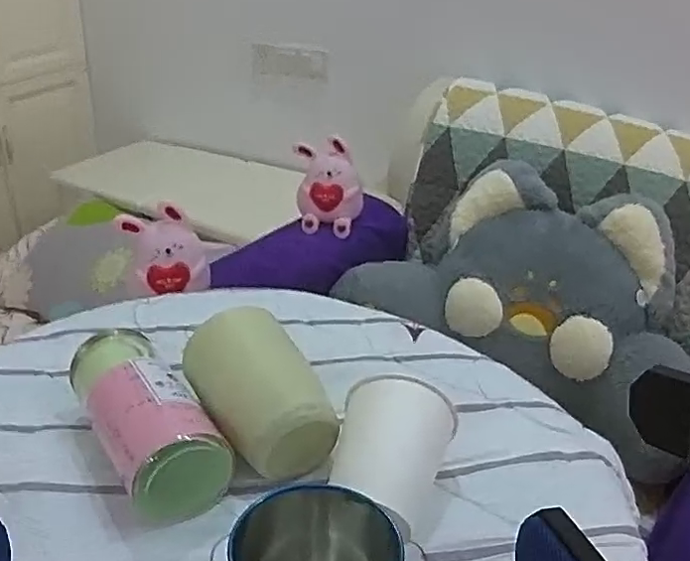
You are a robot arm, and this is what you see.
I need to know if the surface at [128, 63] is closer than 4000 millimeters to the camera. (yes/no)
Yes.
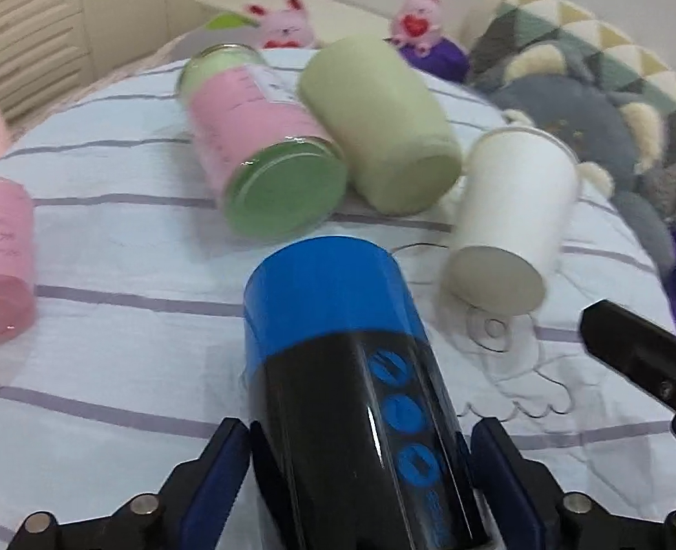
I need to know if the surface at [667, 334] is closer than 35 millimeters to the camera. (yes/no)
No.
